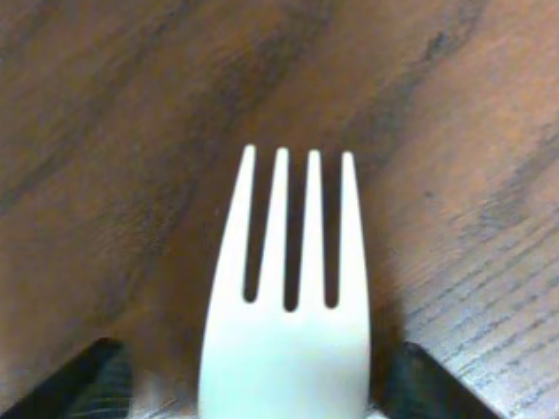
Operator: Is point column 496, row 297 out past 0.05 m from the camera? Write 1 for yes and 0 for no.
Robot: 1
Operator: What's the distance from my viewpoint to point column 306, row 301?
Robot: 0.090 m
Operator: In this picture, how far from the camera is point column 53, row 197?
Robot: 0.093 m
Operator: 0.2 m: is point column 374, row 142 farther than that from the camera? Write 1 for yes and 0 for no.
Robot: 0
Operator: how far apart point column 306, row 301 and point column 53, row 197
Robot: 0.045 m
